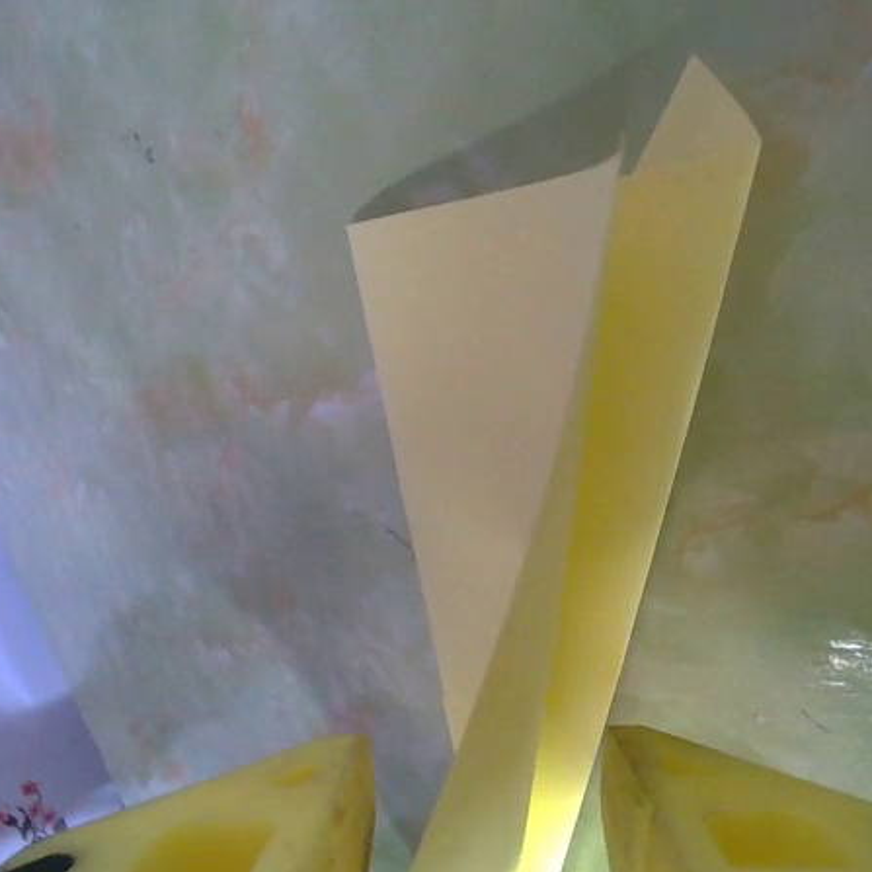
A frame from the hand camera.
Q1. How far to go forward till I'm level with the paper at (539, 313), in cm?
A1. Roughly 4.3 centimetres.

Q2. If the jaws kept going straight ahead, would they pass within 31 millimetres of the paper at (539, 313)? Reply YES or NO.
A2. NO.

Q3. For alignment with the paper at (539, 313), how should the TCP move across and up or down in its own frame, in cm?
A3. Right: 0.8 centimetres, up: 4.6 centimetres.

